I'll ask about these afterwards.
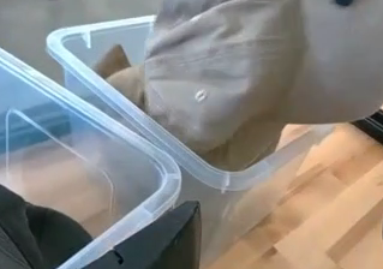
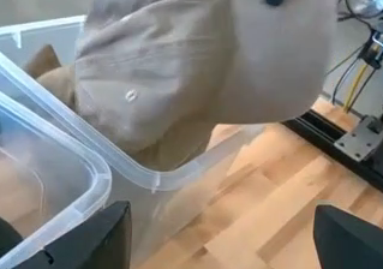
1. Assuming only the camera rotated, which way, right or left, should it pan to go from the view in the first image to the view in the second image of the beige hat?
right
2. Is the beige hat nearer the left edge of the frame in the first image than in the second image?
no
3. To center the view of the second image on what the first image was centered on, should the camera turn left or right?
left
